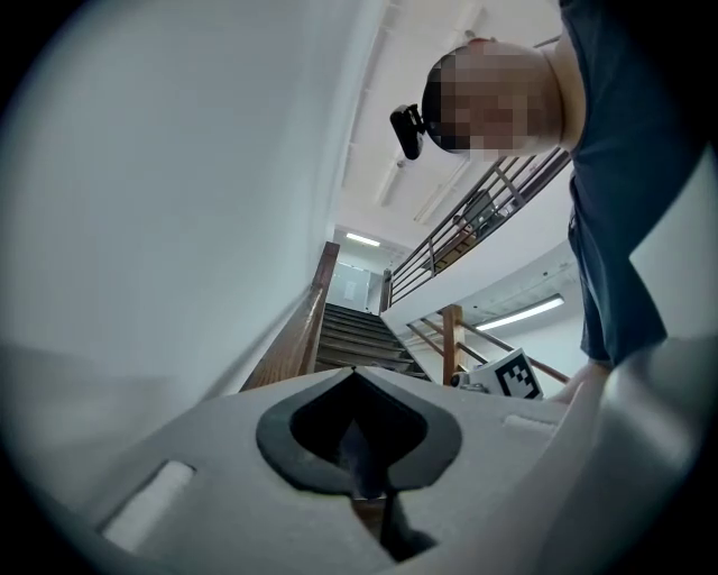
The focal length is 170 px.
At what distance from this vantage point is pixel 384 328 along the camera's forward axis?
269.0 cm

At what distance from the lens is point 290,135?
0.200 m

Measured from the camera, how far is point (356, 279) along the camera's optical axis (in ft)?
17.272

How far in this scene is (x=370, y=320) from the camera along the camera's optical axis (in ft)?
9.548

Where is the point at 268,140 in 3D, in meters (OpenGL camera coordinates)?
(-0.112, 0.184, -0.159)

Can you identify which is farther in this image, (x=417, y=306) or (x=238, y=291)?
(x=417, y=306)

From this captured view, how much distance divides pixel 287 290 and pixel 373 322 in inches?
95.41

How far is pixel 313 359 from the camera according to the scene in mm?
1333

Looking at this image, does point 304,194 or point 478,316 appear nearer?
point 304,194

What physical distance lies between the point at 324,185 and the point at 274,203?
45.4 centimetres

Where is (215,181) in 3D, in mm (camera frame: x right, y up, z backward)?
(-128, 96, -111)

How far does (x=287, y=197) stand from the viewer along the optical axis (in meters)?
0.300

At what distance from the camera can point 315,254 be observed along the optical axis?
3.472ft

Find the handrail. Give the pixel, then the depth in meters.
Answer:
[294,339], 0.377 meters

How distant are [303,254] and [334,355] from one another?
4.156 ft

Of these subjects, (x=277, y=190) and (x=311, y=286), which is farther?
(x=311, y=286)

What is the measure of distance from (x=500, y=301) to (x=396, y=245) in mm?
3052

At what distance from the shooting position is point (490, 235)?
4.224 feet
